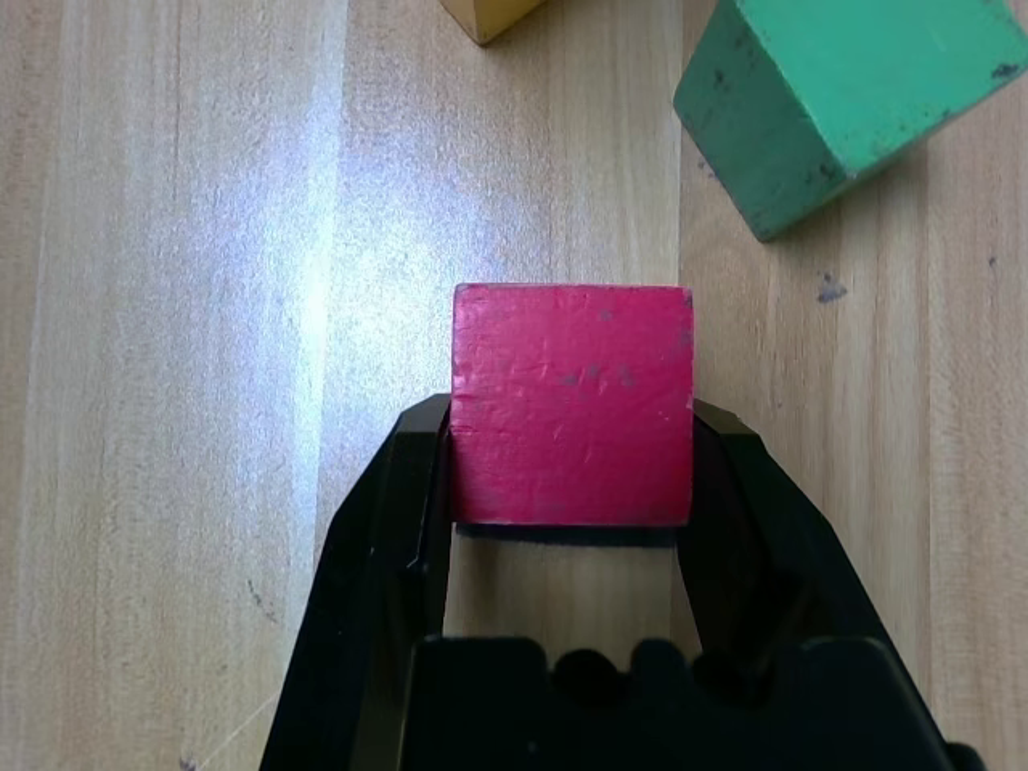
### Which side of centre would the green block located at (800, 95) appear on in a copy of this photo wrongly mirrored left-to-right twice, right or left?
right

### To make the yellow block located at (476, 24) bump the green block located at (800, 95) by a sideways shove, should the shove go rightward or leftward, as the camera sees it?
rightward

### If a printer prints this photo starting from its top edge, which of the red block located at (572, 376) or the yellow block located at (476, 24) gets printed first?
the yellow block

